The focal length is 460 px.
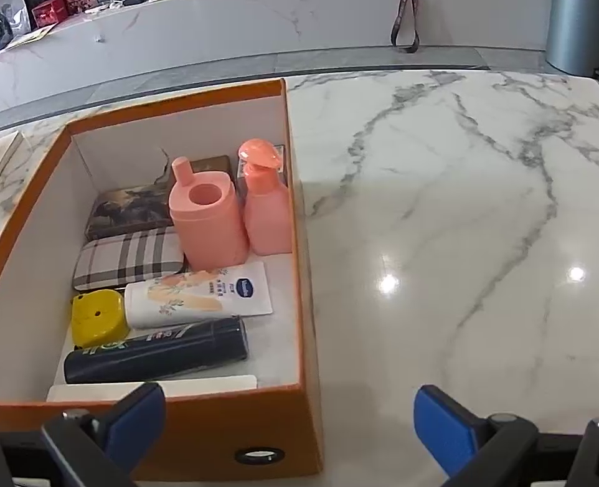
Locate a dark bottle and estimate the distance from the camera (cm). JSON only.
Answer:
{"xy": [156, 356], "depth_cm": 29.3}

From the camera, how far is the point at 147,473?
0.803ft

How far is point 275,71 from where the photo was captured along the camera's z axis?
1.601 metres

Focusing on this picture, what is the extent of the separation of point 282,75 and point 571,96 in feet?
3.911

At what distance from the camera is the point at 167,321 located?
33.0 centimetres

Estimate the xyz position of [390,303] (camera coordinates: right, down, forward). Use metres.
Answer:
(0.068, 0.044, 0.343)

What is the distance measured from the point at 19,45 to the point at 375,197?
1995mm

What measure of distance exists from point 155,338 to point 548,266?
1.011ft

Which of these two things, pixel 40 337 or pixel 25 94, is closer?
pixel 40 337

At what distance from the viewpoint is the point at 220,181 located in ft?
1.170

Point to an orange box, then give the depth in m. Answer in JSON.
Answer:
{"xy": [212, 437], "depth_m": 0.209}

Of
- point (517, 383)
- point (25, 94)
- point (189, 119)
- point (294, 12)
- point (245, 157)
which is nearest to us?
point (517, 383)

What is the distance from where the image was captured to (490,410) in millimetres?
271

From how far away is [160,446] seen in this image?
21.7cm

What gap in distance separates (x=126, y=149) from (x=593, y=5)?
1.590 m

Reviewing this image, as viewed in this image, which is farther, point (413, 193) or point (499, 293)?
point (413, 193)

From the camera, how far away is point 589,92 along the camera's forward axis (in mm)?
551

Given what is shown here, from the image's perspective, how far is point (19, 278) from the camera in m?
0.295

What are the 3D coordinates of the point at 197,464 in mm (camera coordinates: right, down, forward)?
(-57, 122, 235)
